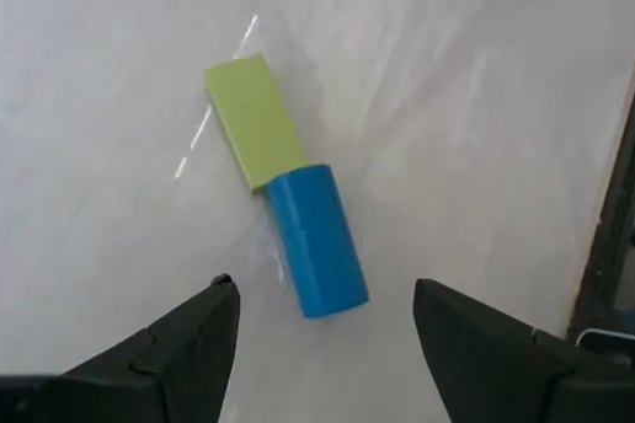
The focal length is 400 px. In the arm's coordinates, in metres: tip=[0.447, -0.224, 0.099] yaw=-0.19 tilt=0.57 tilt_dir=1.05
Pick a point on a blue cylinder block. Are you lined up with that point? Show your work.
Blue cylinder block: pixel (316, 240)
Where the gripper would land: (279, 297)
Offset right in the image ≈ 0.012 m
Offset up in the image ≈ 0.024 m
Image right, in the arm's axes = (cos(yaw), sin(yaw)) = (cos(-0.19), sin(-0.19)) = (0.982, -0.189)
Image up, in the arm's axes = (-sin(yaw), cos(yaw)) = (0.189, 0.982)
Move = offset right * image right + offset up * image up = 0.012 * (0.982, -0.189) + 0.024 * (0.189, 0.982) = (0.016, 0.021) m
Goal = tip + move = (0.447, -0.224) + (0.016, 0.021) = (0.463, -0.203) m
Distance to move = sqrt(0.016^2 + 0.021^2) = 0.026 m
Lined up (within 0.02 m)? 0.026 >= 0.02, so no
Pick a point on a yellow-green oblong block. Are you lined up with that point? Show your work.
Yellow-green oblong block: pixel (252, 121)
Where the gripper would land: (279, 297)
Offset right in the image ≈ -0.015 m
Offset up in the image ≈ 0.081 m
Image right, in the arm's axes = (cos(yaw), sin(yaw)) = (cos(-0.19), sin(-0.19)) = (0.982, -0.189)
Image up, in the arm's axes = (-sin(yaw), cos(yaw)) = (0.189, 0.982)
Move = offset right * image right + offset up * image up = -0.015 * (0.982, -0.189) + 0.081 * (0.189, 0.982) = (0.001, 0.082) m
Goal = tip + move = (0.447, -0.224) + (0.001, 0.082) = (0.448, -0.142) m
Distance to move = sqrt(0.001^2 + 0.082^2) = 0.082 m
Lined up (within 0.02 m)? 0.082 >= 0.02, so no
